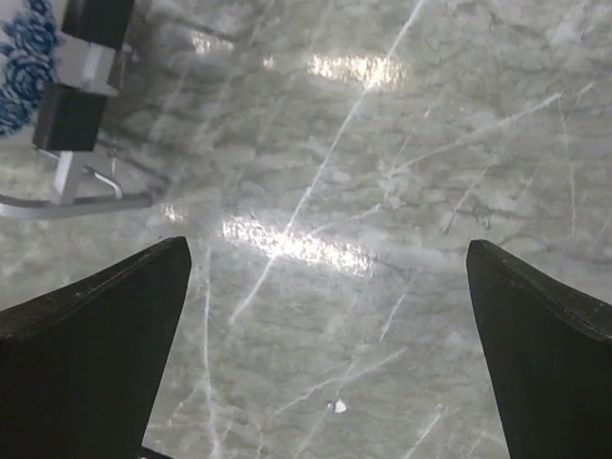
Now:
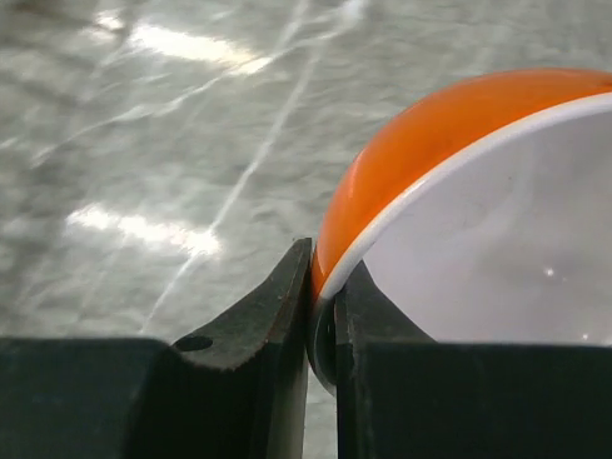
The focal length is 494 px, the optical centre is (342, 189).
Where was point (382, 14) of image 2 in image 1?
out of view
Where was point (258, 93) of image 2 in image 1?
out of view
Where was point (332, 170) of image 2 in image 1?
out of view
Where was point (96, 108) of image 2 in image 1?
out of view
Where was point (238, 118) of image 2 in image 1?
out of view
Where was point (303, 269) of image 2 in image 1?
on the gripper
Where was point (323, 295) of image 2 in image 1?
on the gripper
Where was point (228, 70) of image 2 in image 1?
out of view
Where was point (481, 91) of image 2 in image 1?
out of view
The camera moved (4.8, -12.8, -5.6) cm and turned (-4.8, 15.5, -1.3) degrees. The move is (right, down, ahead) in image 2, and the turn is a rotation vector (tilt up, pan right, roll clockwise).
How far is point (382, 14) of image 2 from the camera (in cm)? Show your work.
In image 1: out of view, so can't triangulate
Depth ≈ 28.1 cm
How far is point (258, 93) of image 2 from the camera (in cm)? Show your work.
In image 1: out of view, so can't triangulate
Depth ≈ 29.0 cm
